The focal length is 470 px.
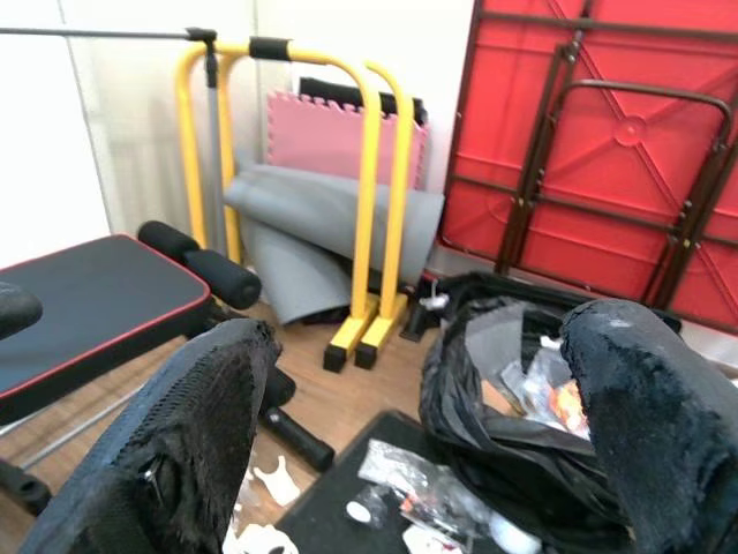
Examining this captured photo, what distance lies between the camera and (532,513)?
81.7 cm

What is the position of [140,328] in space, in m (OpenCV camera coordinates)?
(-0.285, 0.076, 0.575)

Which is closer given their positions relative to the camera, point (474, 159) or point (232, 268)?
point (232, 268)

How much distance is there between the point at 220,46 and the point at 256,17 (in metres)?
0.523

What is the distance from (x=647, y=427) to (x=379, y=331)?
4.015 feet

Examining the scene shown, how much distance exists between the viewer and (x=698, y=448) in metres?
0.062

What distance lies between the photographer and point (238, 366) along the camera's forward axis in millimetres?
81

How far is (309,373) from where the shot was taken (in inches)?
46.89

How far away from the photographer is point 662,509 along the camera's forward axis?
69 millimetres

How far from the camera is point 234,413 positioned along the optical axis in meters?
0.079

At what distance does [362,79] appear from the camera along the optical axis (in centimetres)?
104.2

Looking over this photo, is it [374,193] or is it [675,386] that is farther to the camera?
[374,193]

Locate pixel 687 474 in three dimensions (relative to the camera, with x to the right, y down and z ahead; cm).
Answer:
(4.4, 2.9, 6.4)

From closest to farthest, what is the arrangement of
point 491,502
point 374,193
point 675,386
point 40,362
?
1. point 675,386
2. point 40,362
3. point 491,502
4. point 374,193

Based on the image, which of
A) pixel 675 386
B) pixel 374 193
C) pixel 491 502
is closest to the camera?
pixel 675 386

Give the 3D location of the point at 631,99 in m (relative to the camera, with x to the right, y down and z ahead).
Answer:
(0.598, -0.382, 1.067)

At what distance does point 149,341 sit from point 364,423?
608mm

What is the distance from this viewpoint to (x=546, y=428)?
77.1 centimetres

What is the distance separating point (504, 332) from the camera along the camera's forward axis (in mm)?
966

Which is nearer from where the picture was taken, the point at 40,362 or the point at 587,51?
the point at 40,362

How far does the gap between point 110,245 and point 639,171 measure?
1.141 metres

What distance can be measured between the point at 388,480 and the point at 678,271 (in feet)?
2.715
